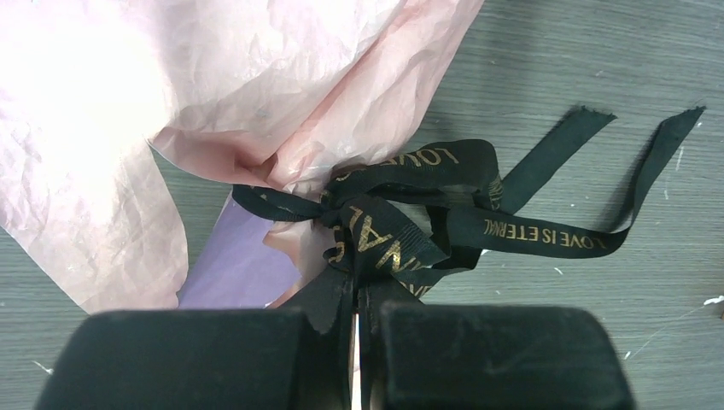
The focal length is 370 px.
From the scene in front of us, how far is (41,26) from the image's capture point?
0.16 meters

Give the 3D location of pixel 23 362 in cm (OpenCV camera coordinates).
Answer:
(-19.8, 9.1, 21.4)

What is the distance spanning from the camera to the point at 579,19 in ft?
0.69

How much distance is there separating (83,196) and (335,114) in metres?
0.15

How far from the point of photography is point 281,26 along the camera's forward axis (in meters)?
0.11

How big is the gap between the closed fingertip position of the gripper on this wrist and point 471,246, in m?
0.10

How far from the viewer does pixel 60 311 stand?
20.9 centimetres

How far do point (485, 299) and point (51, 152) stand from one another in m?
0.27

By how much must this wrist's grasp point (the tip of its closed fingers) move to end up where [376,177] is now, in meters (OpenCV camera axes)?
(0.008, -0.028, -0.022)

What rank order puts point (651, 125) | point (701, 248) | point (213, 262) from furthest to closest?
1. point (701, 248)
2. point (651, 125)
3. point (213, 262)

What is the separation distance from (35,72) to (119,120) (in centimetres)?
4.0

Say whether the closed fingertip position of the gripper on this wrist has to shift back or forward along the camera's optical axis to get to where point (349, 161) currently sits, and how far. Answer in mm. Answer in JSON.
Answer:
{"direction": "back", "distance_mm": 22}

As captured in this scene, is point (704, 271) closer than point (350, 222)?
No

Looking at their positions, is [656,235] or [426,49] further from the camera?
[656,235]

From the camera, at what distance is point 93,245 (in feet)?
0.64

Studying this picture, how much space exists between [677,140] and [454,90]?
0.17 meters

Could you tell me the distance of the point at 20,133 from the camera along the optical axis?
174 millimetres

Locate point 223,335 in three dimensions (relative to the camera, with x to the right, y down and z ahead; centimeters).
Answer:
(-1.2, 1.1, 3.2)

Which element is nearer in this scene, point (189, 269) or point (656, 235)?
point (189, 269)

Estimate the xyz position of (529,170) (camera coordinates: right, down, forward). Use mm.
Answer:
(108, -24, 236)

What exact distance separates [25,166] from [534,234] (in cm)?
29.2

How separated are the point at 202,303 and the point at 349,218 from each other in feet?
0.44

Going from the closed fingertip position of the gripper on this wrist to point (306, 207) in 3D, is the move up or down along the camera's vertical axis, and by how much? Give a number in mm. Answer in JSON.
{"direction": "up", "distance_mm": 18}

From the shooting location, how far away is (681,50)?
23.0 cm

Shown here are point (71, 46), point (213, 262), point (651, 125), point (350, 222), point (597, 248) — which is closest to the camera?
point (350, 222)

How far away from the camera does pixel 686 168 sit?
26.1cm

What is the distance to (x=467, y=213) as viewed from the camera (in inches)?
8.46
